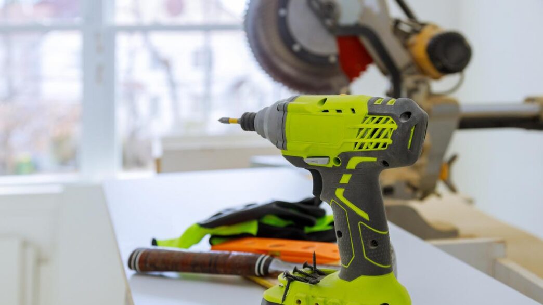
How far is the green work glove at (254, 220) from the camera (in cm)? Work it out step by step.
Edge pixels: (151, 241), (335, 232)
Real size across the view ≈ 31.1 cm
Size in pixels = sqrt((335 - 151)^2 + (241 - 232)^2) = 184 px
Focal length ≈ 610 px
Distance from the camera = focal length * real size / size in pixels = 610 * 31.1 / 184 = 103.1 cm
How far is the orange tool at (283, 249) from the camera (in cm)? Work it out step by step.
Edge pixels: (212, 245), (339, 254)
Real size across the view ≈ 19.6 cm
Size in pixels = sqrt((339 - 212)^2 + (254 - 245)^2) = 127 px
Distance from the camera = focal length * real size / size in pixels = 610 * 19.6 / 127 = 94.1 cm
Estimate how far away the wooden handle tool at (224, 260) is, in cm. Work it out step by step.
Edge pixels: (127, 259), (302, 264)
Real size across the view ≈ 25.6 cm
Size in pixels = sqrt((302 - 127)^2 + (264 - 259)^2) = 175 px
Distance from the camera = focal length * real size / size in pixels = 610 * 25.6 / 175 = 89.2 cm
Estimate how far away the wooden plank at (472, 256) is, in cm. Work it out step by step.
Edge pixels: (427, 240), (492, 275)
Real size across the view ≈ 14.3 cm
Size in pixels = sqrt((492 - 427)^2 + (275 - 240)^2) = 74 px
Distance from the camera = focal length * real size / size in pixels = 610 * 14.3 / 74 = 117.9 cm
